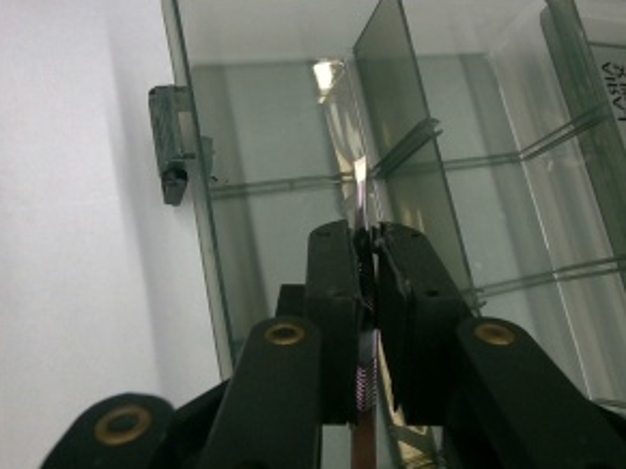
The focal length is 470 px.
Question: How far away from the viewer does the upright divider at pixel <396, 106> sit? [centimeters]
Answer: Approx. 14.6cm.

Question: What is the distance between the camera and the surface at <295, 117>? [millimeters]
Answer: Approx. 164mm.

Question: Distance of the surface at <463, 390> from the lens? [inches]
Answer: Approx. 2.7in.

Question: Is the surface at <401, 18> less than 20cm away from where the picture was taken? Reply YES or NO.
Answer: YES.

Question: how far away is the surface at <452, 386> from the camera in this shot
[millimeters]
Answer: Approx. 75mm.

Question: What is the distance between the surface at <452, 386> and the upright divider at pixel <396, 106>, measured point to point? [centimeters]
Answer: Approx. 9.6cm.

